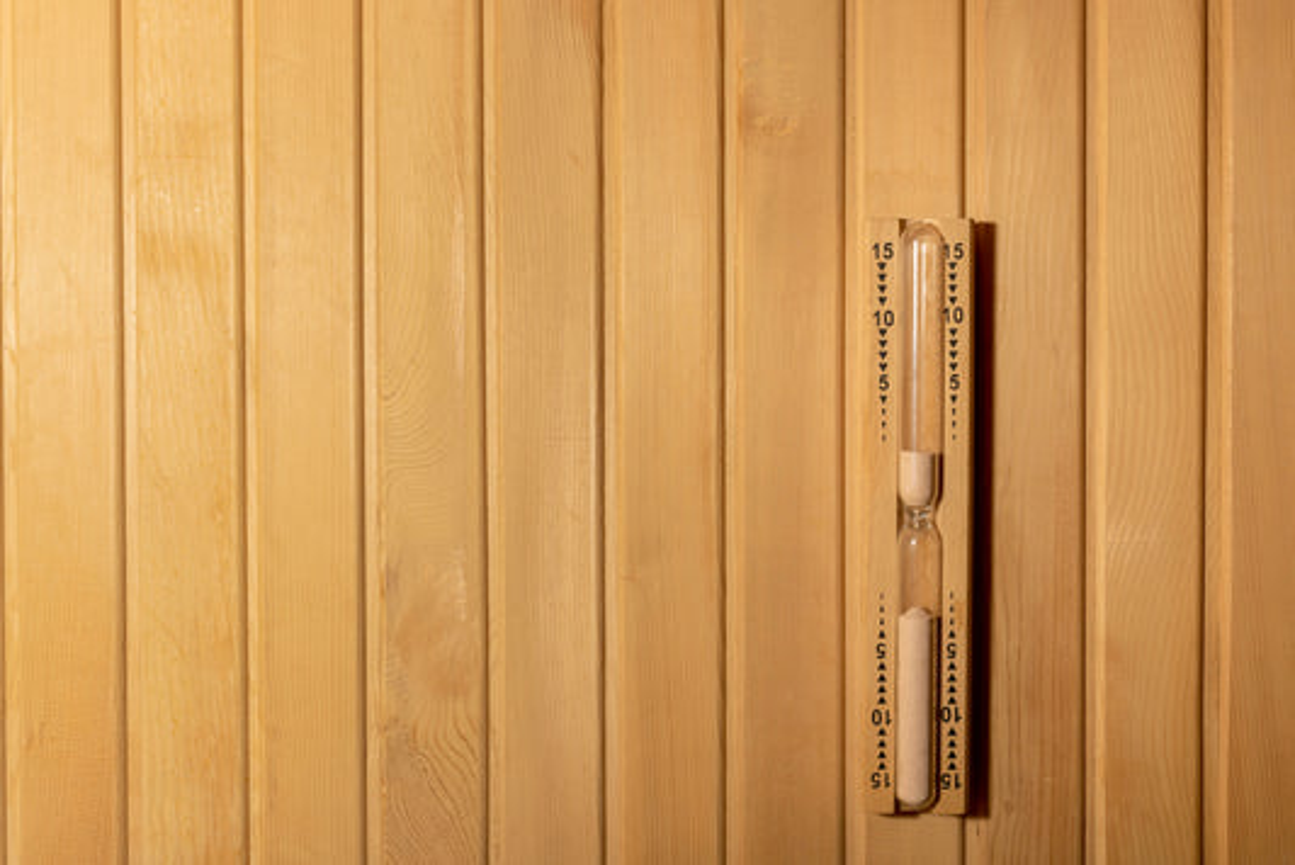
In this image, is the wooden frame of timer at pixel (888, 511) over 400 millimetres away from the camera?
yes
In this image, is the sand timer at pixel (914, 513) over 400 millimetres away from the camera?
yes
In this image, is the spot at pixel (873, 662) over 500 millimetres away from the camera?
yes
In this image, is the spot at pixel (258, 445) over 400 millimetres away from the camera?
yes
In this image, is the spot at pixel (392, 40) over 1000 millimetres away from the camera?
no
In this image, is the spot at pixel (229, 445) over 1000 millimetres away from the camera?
no
